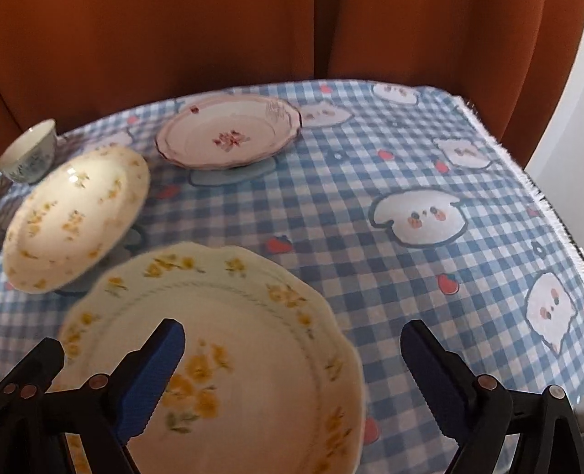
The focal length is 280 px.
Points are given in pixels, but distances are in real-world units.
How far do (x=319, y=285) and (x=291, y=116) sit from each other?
0.698 ft

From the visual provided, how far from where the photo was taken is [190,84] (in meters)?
0.410

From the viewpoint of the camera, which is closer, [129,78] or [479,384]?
[479,384]

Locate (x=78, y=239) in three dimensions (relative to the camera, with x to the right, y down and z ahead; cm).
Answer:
(-22.0, 0.1, 23.0)

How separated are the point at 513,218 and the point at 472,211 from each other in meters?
0.072

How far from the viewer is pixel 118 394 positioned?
0.195ft

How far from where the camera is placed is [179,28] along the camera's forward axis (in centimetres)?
32.0

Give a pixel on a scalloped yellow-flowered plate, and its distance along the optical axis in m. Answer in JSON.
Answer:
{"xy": [249, 410], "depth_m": 0.151}

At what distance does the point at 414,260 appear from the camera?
23.4cm

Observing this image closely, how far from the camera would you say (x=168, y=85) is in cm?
39.9

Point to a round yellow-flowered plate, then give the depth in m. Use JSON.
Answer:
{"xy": [75, 215], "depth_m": 0.251}

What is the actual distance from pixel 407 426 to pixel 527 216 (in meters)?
0.312

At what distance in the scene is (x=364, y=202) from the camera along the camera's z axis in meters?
0.274

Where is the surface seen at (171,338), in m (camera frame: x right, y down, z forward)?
(-0.046, 0.038, 0.095)

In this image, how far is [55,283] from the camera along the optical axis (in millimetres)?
169

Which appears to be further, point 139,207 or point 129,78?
point 129,78

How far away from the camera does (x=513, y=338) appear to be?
0.598 ft

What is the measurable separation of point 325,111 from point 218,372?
0.375 meters

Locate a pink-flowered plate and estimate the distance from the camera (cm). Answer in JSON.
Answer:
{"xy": [225, 138], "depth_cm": 33.1}

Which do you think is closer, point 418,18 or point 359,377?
point 359,377
